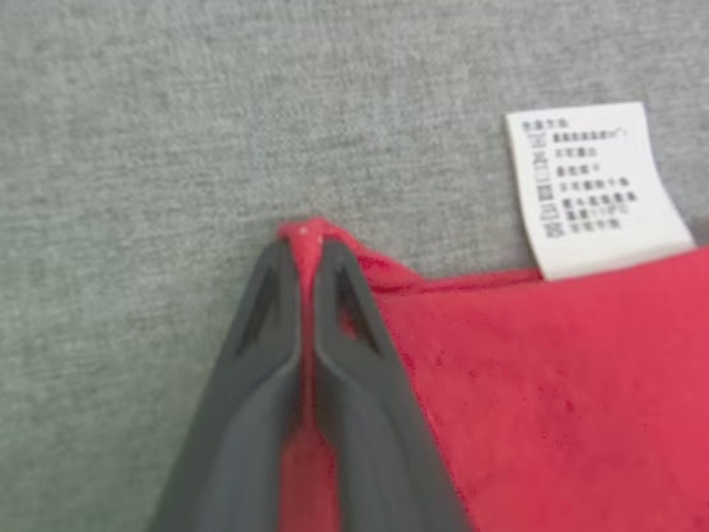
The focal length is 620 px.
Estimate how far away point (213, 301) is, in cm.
9.6
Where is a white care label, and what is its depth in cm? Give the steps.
Position in the image: (593, 191)
Edges: (582, 107), (616, 269)
Span in pixels = √((616 - 582)² + (269 - 107)²) = 166 px
True span ≈ 2.9 cm
Distance = focal length · true span / span in pixels = 620 · 2.9 / 166 = 10.8 cm
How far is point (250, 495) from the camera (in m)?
0.06
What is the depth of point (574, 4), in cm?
11.1
